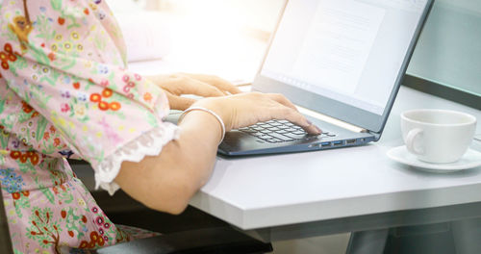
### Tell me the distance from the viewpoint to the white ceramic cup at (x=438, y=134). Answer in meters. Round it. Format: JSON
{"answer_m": 1.29}

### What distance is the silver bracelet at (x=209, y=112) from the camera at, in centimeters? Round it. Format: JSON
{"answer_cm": 133}

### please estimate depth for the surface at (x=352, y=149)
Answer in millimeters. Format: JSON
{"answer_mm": 1417}

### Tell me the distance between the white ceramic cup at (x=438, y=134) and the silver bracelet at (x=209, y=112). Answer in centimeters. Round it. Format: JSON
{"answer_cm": 32}

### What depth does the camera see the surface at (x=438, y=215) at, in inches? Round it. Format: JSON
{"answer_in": 51}

